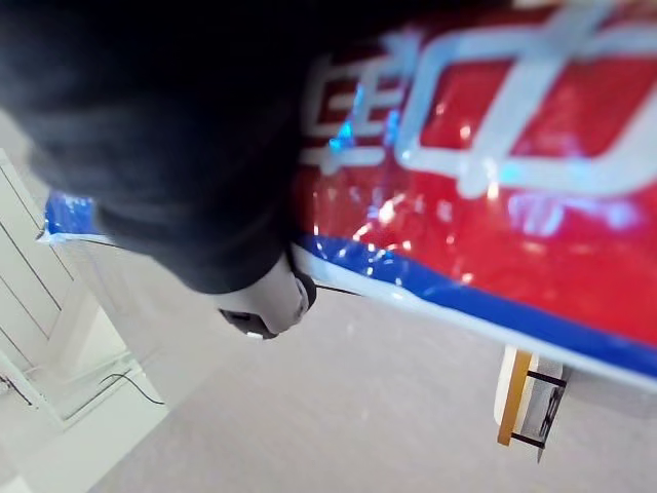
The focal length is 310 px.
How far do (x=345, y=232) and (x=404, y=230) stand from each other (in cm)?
1.4

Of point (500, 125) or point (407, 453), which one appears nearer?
point (500, 125)

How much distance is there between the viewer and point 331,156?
0.227 feet

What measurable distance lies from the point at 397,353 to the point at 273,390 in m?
0.453

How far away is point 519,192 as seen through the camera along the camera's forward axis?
50 mm

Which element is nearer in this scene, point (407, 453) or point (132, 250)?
point (132, 250)

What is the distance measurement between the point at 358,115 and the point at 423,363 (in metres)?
0.537

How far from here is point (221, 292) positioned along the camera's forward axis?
0.081 m

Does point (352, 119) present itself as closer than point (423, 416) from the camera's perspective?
Yes

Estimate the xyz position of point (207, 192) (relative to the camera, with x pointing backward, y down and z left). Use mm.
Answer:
(-61, -13, 22)

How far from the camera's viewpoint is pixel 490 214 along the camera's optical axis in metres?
0.053

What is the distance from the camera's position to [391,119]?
0.199 ft

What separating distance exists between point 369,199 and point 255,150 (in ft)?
0.085

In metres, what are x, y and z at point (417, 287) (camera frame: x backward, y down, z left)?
(-0.064, 0.006, -0.020)

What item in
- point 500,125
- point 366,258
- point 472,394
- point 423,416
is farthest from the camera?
point 423,416

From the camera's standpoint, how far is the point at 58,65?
45 mm

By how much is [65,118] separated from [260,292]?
0.178ft

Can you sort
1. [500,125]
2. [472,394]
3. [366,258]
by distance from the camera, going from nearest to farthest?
[500,125] < [366,258] < [472,394]

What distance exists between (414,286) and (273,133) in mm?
43

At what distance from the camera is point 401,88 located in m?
0.058

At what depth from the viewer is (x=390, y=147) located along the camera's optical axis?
62 mm

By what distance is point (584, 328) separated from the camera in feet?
0.161

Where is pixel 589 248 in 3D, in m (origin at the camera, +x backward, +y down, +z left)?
(-0.047, -0.002, -0.041)
